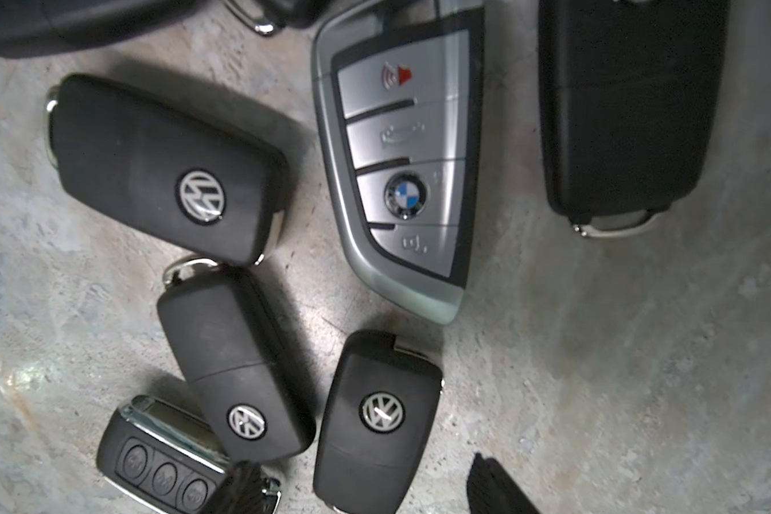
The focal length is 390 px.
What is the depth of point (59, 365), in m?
0.147
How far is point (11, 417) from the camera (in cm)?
15.7
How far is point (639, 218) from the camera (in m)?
0.105
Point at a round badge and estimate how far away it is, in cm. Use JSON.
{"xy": [376, 412], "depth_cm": 12.0}
